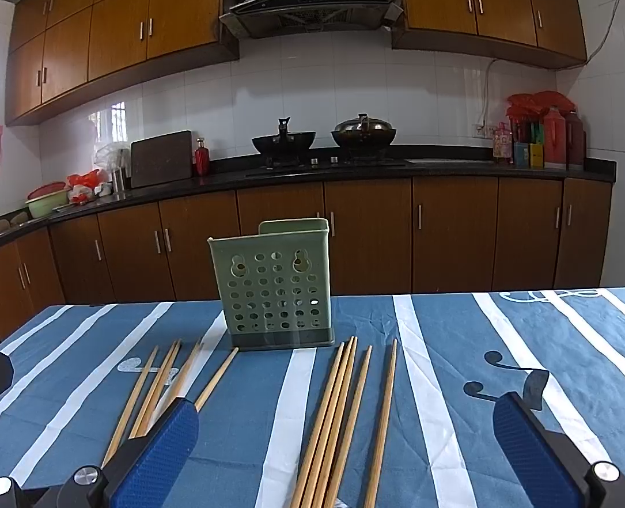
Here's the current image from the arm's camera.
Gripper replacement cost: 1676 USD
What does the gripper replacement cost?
The gripper replacement costs 1676 USD.
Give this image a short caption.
Chopsticks and a green holder on a kitchen table
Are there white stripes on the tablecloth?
Yes, there are.
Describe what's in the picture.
Wooden chopsticks lie in front of a green perforated holder on a blue and white striped tablecloth, with gripper fingers at the edges and a kitchen with brown cabinets and two pans behind.
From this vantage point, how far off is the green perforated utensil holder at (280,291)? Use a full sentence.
From the viewpoint of this photo, the green perforated utensil holder at (280,291) is 1.3 ft away.
